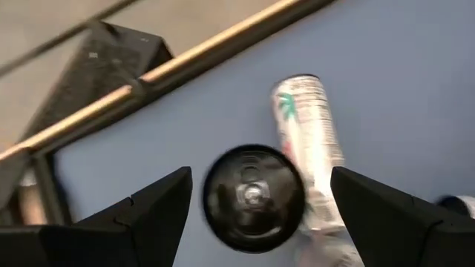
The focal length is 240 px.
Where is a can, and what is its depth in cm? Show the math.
Location: (309, 140)
Edges: (292, 76), (333, 231)
Size in the image = √((333 - 292)² + (231 - 76)²) = 160 px
Real size ≈ 15.8 cm
Depth = focal length · real size / size in the image = 240 · 15.8 / 160 = 23.7 cm
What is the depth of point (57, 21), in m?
1.64
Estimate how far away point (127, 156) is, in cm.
30.7
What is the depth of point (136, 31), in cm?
73.6
